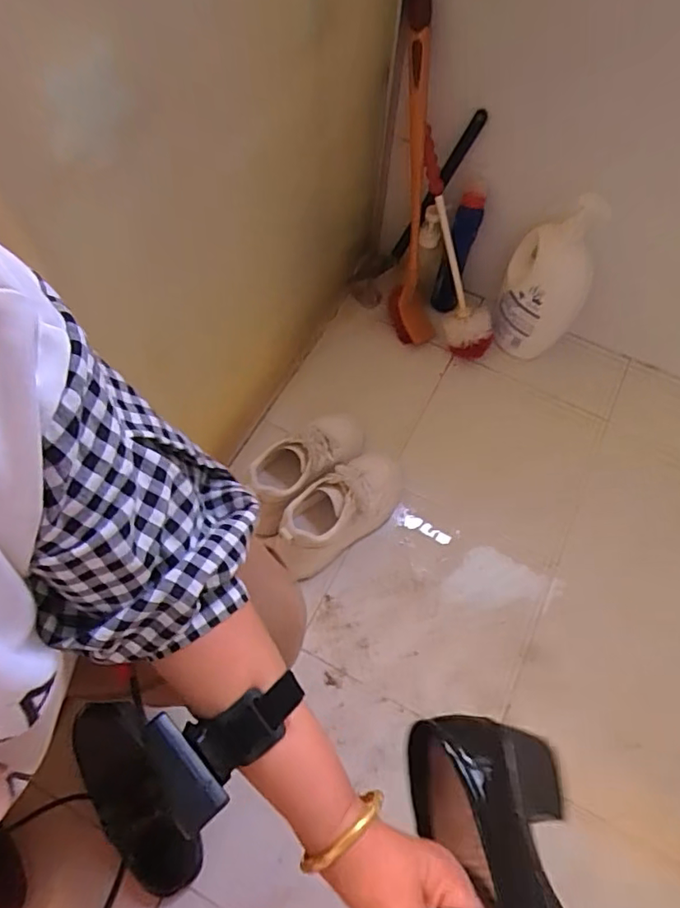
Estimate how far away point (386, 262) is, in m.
0.934
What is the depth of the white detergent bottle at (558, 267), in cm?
95.2
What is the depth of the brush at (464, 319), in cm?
97.0
